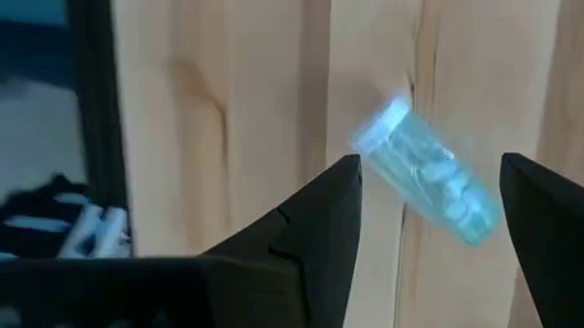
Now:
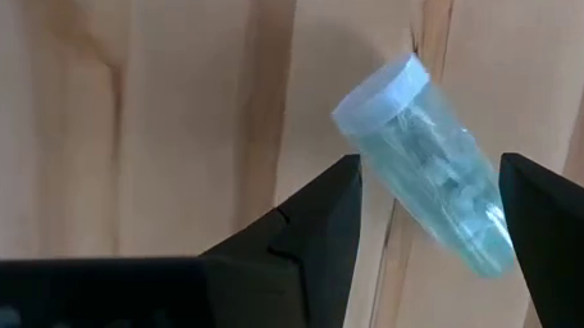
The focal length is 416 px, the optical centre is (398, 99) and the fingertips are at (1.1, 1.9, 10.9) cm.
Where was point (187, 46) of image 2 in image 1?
[263, 93]
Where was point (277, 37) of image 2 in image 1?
[317, 84]
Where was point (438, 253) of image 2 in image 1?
[441, 230]
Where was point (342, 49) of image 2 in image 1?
[359, 90]
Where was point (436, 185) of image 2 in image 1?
[424, 184]
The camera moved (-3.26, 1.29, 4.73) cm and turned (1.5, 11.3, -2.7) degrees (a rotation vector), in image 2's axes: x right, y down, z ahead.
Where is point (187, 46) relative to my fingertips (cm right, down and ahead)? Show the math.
In image 1: (263, 93)
Lens distortion: small
Without the rotation = (263, 93) rotated by (-1.5, -11.3, 2.7) degrees = (165, 95)
Disparity in y = 95 − 46 = 49 px
Pixels from centre = 95 − 99 = -4 px
Depth = (focal length × move down − pixels from centre × move ahead) ÷ disparity = (416 × 1.29 − (-4) × 4.73) ÷ 49 = (536.64 − (-18.92)) ÷ 49 = 555.56 ÷ 49 = 11.3 cm
Right of the camera = (x − centre x) × depth ÷ focal length = (187 − 398) × 11.3 ÷ 416 = -5.7 cm
Down from the camera = (y − centre y) × depth ÷ focal length = (46 − 99) × 11.3 ÷ 416 = -1.4 cm
From the fingertips = (right, down, depth) − fingertips = (-5.7, -1.4, 11.3) − (1.1, 1.9, 10.9) = (-6.8, -3.3, 0.4) cm
Between the fingers? no
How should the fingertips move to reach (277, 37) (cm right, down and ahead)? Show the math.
In image 1: (317, 84)
Lens distortion: small
Without the rotation = (317, 84) rotated by (-1.5, -11.3, 2.7) degrees = (228, 88)
Disparity in y = 88 − 37 = 51 px
Pixels from centre = 88 − 99 = -11 px
Depth = (focal length × move down − pixels from centre × move ahead) ÷ disparity = (416 × 1.29 − (-11) × 4.73) ÷ 51 = (536.64 − (-52.03)) ÷ 51 = 588.67 ÷ 51 = 11.5 cm
Right of the camera = (x − centre x) × depth ÷ focal length = (277 − 398) × 11.5 ÷ 416 = -3.3 cm
Down from the camera = (y − centre y) × depth ÷ focal length = (37 − 99) × 11.5 ÷ 416 = -1.7 cm
From the fingertips = (right, down, depth) − fingertips = (-3.3, -1.7, 11.5) − (1.1, 1.9, 10.9) = (-4.4, -3.6, 0.6) cm
Between the fingers? no
